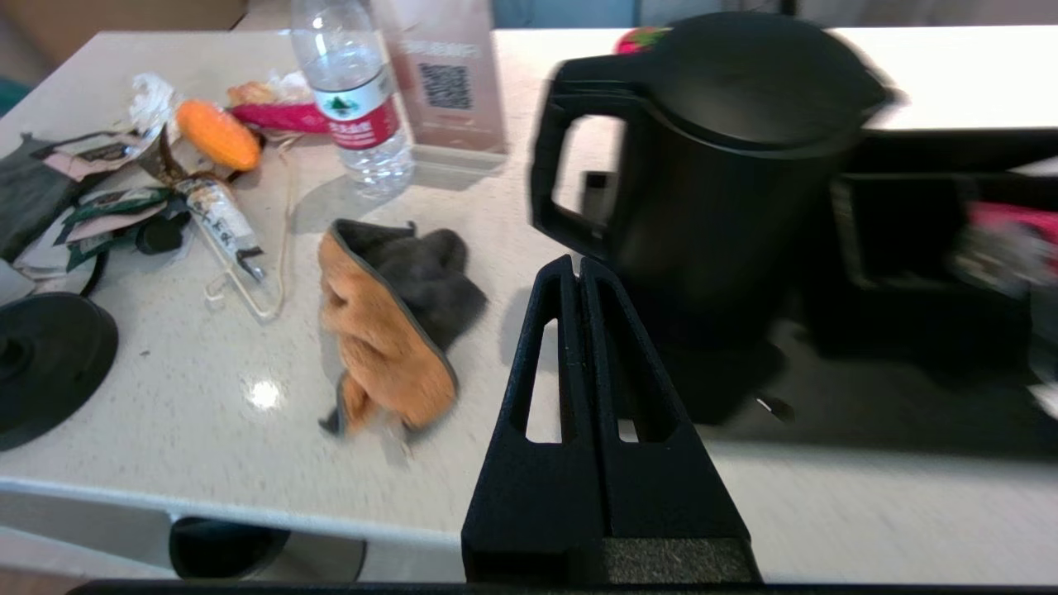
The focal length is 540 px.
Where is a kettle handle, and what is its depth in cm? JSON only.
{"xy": [593, 89], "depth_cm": 28.4}
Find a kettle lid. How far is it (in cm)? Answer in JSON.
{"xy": [755, 81], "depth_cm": 26.3}
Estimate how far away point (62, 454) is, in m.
0.380
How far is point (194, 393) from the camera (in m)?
0.403
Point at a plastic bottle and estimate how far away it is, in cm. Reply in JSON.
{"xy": [332, 31], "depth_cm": 39.5}
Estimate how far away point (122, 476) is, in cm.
36.8
